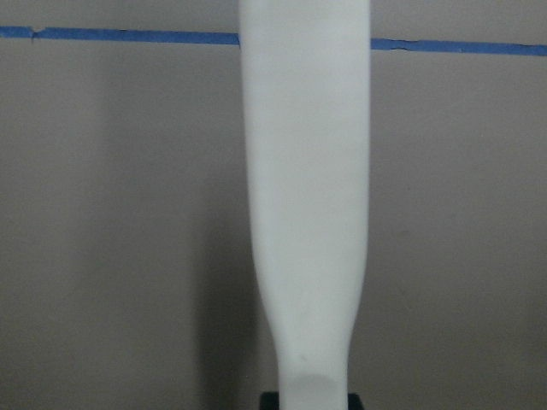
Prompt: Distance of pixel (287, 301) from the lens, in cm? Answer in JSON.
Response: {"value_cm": 12.3}

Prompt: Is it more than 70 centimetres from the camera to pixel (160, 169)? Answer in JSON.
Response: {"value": false}

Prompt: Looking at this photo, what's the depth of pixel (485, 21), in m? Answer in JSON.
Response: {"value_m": 0.358}

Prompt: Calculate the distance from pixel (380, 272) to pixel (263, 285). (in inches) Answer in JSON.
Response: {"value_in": 10.6}

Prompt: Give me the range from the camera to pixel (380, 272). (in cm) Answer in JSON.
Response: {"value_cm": 37.1}

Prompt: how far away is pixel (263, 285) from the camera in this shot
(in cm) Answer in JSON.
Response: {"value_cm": 12.6}

